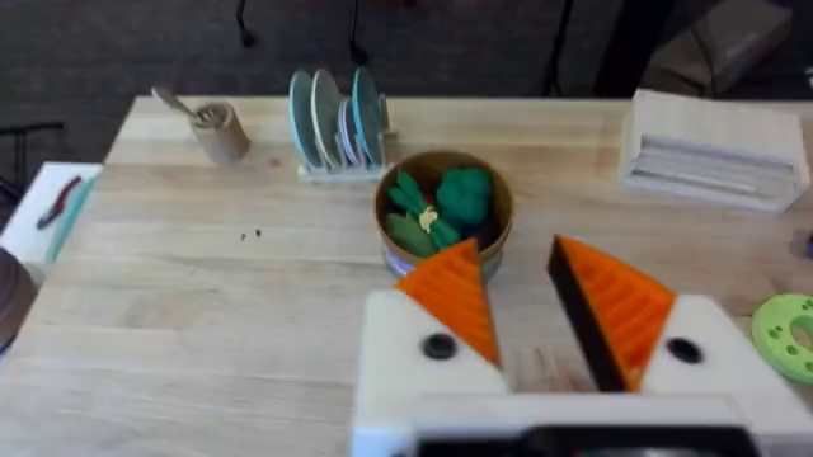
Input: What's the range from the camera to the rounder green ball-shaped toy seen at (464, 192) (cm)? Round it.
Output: 46 centimetres.
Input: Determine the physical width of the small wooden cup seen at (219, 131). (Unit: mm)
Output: 57 millimetres.
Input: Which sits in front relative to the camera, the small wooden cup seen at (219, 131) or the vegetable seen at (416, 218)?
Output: The vegetable.
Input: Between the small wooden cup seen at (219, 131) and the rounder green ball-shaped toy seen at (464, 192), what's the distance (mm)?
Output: 334 millimetres.
